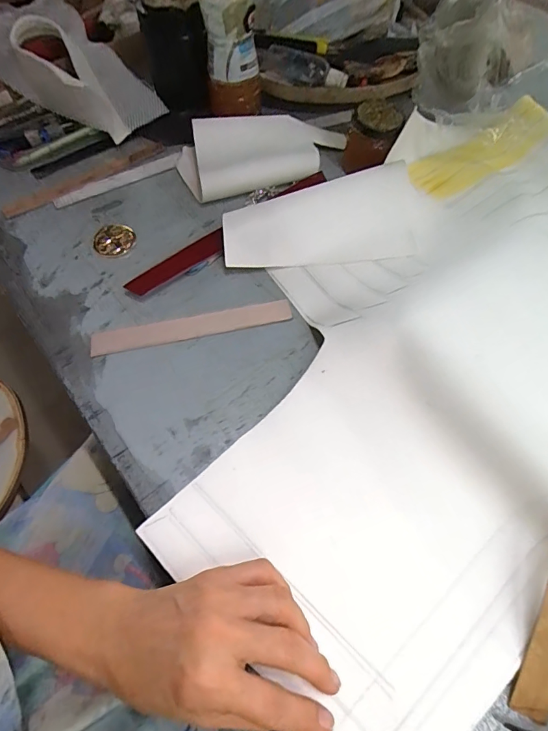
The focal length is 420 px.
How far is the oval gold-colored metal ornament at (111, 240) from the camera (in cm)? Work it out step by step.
Edges: (93, 240), (136, 240)
Physical size ≈ 4.8 cm
Apparent size = 136 - 93 = 43 px
Distance = focal length × physical size / apparent size = 420 × 4.8 / 43 = 46.9 cm
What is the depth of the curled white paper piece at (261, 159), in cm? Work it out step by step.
Edges: (179, 173), (343, 134)
Physical size ≈ 20.8 cm
Apparent size = √((343 - 179)² + (173 - 134)²) = 169 px
Distance = focal length × physical size / apparent size = 420 × 20.8 / 169 = 51.7 cm
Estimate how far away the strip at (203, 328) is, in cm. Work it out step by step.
Edges: (90, 346), (291, 309)
Physical size ≈ 20.1 cm
Apparent size = √((291 - 90)² + (346 - 309)²) = 204 px
Distance = focal length × physical size / apparent size = 420 × 20.1 / 204 = 41.4 cm
